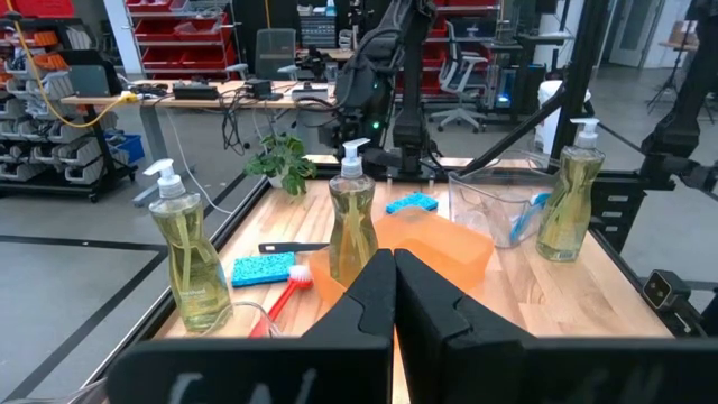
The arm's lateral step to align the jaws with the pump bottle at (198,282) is 23 cm to the left.
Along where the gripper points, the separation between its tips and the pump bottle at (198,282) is 32 cm.
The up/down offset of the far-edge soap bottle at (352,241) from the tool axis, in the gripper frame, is 16 cm down.
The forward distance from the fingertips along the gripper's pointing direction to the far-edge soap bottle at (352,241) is 35 cm.
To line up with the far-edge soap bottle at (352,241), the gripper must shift left.
